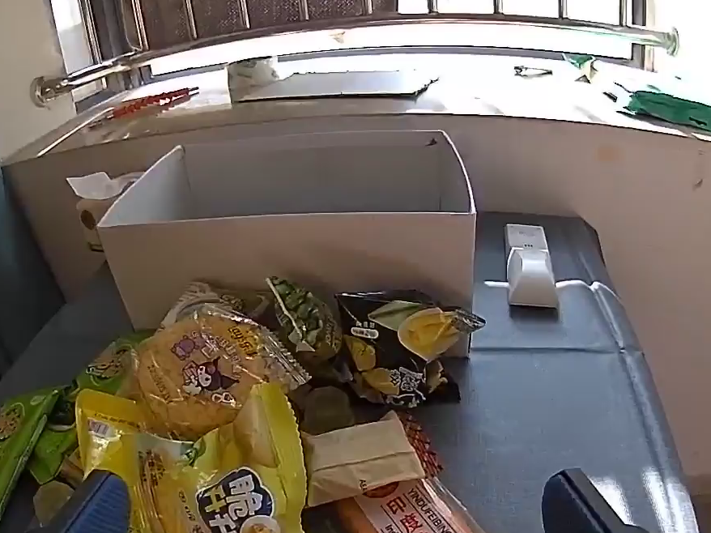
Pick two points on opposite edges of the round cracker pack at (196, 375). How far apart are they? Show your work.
Physical span: about 8.7 cm
Endpoints: (146, 408), (267, 331)
Apparent span = sqrt((267 - 146)^2 + (408 - 331)^2) = 143 px
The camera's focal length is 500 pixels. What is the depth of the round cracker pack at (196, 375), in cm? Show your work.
Depth = focal length * physical span / apparent span = 500 * 8.7 / 143 = 30.4 cm
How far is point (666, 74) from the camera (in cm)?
73.2
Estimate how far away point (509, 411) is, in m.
0.327
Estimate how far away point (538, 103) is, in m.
0.557
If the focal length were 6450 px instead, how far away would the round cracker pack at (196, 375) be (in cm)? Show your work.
Depth = focal length * physical span / apparent span = 6450 * 8.7 / 143 = 392.4 cm
